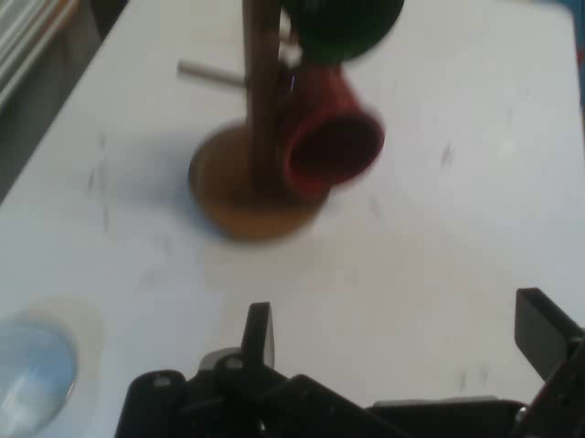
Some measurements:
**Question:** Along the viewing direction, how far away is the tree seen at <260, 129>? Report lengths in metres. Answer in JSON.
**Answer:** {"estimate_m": 0.514}

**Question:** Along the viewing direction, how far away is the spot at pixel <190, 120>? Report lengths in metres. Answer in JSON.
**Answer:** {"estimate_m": 0.661}

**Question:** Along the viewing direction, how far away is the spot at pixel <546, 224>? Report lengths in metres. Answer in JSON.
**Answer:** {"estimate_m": 0.609}

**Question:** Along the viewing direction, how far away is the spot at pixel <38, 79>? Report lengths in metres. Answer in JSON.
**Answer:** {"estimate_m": 0.986}

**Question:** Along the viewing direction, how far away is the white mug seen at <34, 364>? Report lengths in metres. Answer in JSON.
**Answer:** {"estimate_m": 0.445}

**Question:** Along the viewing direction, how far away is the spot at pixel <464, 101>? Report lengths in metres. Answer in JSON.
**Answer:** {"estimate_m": 0.704}

